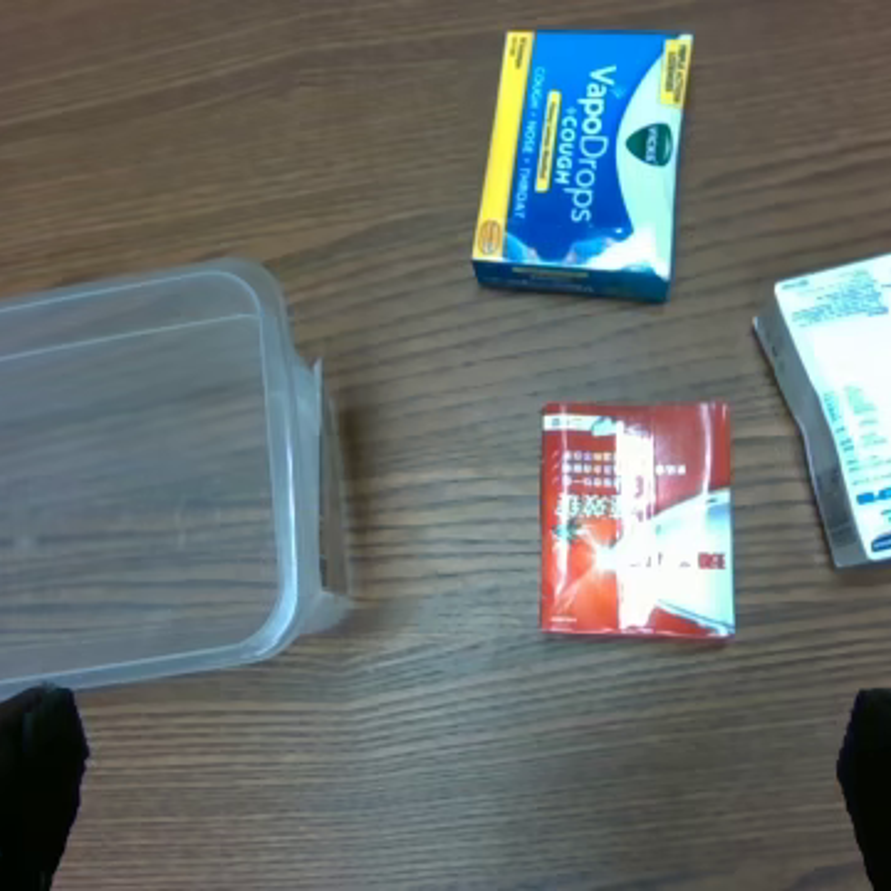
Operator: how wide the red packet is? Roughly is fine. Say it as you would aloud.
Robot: sixty-eight millimetres
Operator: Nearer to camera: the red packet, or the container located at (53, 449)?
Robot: the red packet
